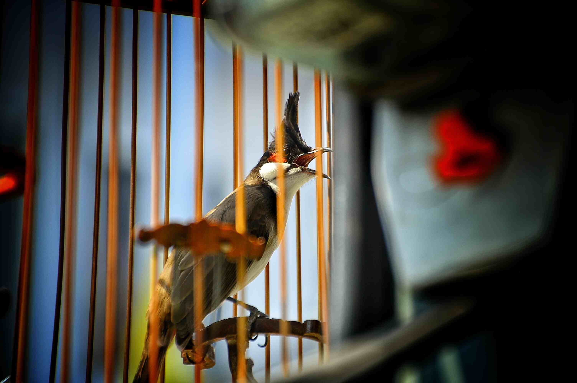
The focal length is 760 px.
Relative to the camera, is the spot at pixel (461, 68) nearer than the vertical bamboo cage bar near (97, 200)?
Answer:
yep
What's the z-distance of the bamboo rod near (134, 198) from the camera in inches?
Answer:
around 19.3 inches
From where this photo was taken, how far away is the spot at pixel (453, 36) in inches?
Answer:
around 16.2 inches
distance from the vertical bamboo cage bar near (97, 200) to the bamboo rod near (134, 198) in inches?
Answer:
around 0.9 inches
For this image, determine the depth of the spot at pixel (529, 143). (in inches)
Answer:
around 16.0 inches
